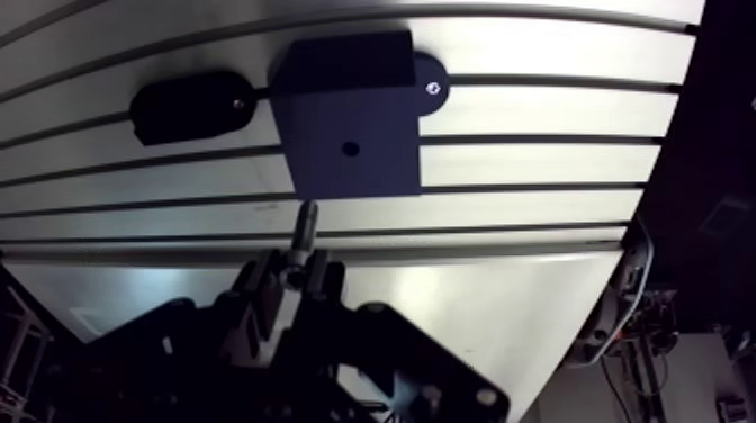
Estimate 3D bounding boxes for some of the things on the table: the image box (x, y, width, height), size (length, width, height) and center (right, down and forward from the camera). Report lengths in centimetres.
1. dark blue block: [271, 32, 150, 167], [7.3, 7.3, 7.1], [-1.4, -6.1, 25.2] cm
2. black plastic bracket: [129, 71, 129, 74], [9.9, 3.8, 2.7], [-13.3, -7.4, 27.7] cm

